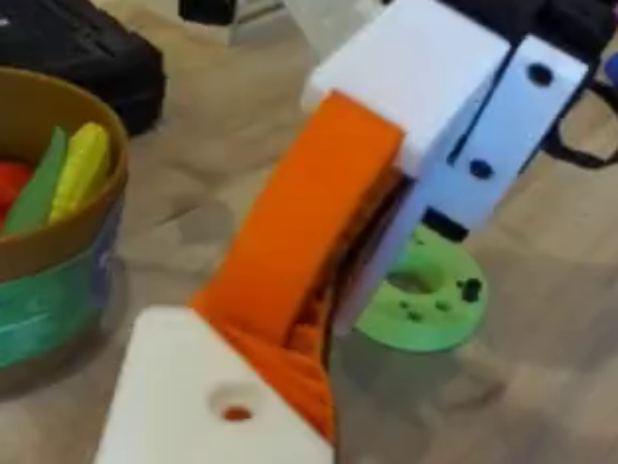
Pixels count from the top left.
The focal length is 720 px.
If I'm looking through this camera, how far away is the holder at <433, 312>, in cm? Number only.

38.0

distance camera pixel <563, 79>
Report lengths in cm. Number only.

18.3

How much more distant from the viewpoint is pixel <50, 334> than pixel <210, 391>, in cm? Number only.

19.6

I want to know how far pixel <591, 309> is from the camera. Report lengths in cm. Number only.

43.2

What's the depth to pixel <20, 249>, in cm? Number only.

26.9

Pixel <293, 113> vs pixel <506, 340>: is the first one farther from the camera?

Yes.

